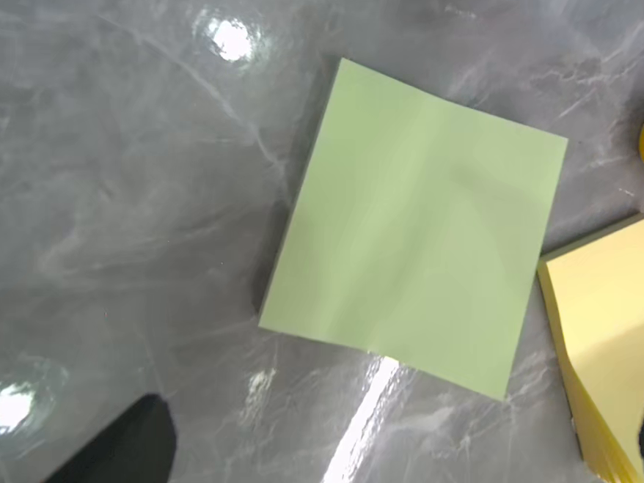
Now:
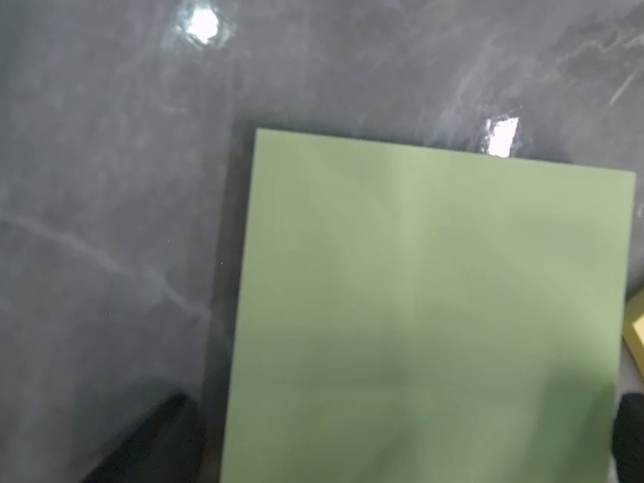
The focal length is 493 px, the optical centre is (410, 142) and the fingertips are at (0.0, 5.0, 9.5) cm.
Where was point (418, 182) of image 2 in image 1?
[430, 117]
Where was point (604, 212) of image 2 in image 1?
[542, 166]
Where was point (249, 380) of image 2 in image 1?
[304, 214]
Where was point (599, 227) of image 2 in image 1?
[536, 173]
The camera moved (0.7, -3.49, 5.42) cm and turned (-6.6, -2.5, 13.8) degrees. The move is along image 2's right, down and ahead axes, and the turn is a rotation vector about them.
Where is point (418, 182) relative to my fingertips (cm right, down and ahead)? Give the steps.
In image 1: (430, 117)
Lens distortion: small
Without the rotation = (430, 117) rotated by (6.6, 2.5, -13.8) degrees = (438, 53)
Disparity in y = 53 - 182 = -129 px
Pixels from centre = 53 - 142 = -89 px
Depth = (focal length * move down - pixels from centre * move ahead) / disparity = (493 * (-3.49) - (-89) * 5.42) / (-129) = (-1720.57 - (-482.38)) / (-129) = -1238.19 / (-129) = 9.6 cm
Right of the camera = (x - centre x) * depth / focal length = (418 - 410) * 9.6 / 493 = 0.2 cm
Down from the camera = (y - centre y) * depth / focal length = (182 - 142) * 9.6 / 493 = 0.8 cm
From the fingertips = (right, down, depth) - fingertips = (0.2, 0.8, 9.6) - (0.0, 5.0, 9.5) = (0.2, -4.2, 0.1) cm
Between the fingers? no
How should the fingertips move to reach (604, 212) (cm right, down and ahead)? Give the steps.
In image 1: (542, 166)
Lens distortion: small
Without the rotation = (542, 166) rotated by (6.6, 2.5, -13.8) degrees = (561, 74)
Disparity in y = 74 - 212 = -138 px
Pixels from centre = 74 - 142 = -68 px
Depth = (focal length * move down - pixels from centre * move ahead) / disparity = (493 * (-3.49) - (-68) * 5.42) / (-138) = (-1720.57 - (-368.56)) / (-138) = -1352.01 / (-138) = 9.8 cm
Right of the camera = (x - centre x) * depth / focal length = (604 - 410) * 9.8 / 493 = 3.9 cm
Down from the camera = (y - centre y) * depth / focal length = (212 - 142) * 9.8 / 493 = 1.4 cm
From the fingertips = (right, down, depth) - fingertips = (3.9, 1.4, 9.8) - (0.0, 5.0, 9.5) = (3.9, -3.6, 0.3) cm
Between the fingers? no
